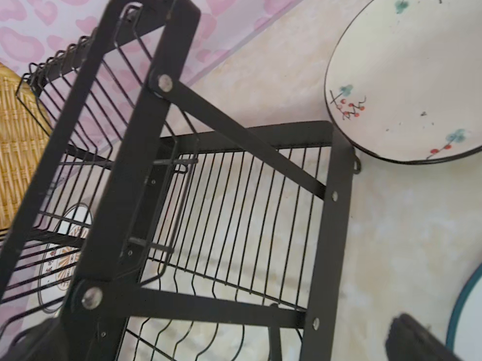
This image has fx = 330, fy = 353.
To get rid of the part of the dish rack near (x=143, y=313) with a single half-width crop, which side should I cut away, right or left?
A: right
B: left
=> B
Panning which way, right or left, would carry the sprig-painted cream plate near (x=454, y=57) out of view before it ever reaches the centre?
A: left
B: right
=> A
